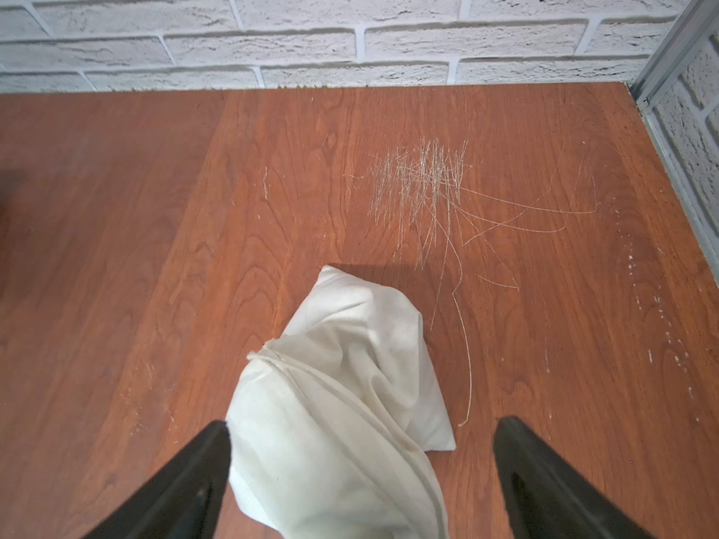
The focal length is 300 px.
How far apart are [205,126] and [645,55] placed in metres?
0.647

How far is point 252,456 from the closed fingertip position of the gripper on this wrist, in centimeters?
11.7

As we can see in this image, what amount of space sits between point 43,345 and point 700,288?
68.7 cm

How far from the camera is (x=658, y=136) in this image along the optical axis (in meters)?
0.386

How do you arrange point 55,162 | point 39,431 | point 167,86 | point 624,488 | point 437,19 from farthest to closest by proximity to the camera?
1. point 167,86
2. point 55,162
3. point 437,19
4. point 39,431
5. point 624,488

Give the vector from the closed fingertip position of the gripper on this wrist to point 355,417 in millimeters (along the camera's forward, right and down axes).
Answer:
(94, -5, 37)

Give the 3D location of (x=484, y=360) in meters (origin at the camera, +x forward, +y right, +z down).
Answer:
(0.285, 0.118, 0.080)

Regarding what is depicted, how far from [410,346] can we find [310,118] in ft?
1.192

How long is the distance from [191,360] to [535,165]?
0.451 metres

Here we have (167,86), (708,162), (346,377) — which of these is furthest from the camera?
(167,86)

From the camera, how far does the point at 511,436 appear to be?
0.283 feet

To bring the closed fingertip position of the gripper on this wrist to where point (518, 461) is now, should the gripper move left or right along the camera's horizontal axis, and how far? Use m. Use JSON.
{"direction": "right", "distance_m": 0.041}

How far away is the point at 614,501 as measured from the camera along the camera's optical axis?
0.233 metres

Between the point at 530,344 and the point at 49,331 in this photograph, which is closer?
the point at 530,344

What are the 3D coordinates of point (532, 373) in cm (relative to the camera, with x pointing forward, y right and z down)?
(27.6, 16.0, 8.9)

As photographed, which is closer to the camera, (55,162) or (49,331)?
(49,331)

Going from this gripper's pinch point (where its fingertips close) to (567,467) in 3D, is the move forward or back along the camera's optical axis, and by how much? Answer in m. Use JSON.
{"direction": "back", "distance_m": 0.025}

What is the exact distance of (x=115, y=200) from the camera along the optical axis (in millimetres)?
419

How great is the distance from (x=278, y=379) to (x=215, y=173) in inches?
13.22

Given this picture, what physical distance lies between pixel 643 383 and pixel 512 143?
289 millimetres

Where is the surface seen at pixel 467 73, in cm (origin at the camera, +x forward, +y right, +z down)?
(46.2, 16.8, -28.4)

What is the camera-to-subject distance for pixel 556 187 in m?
0.360

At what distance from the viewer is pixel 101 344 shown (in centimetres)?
33.0

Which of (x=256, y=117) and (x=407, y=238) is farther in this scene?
(x=256, y=117)

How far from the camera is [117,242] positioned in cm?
38.7

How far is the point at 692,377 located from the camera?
263mm

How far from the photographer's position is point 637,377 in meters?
0.267
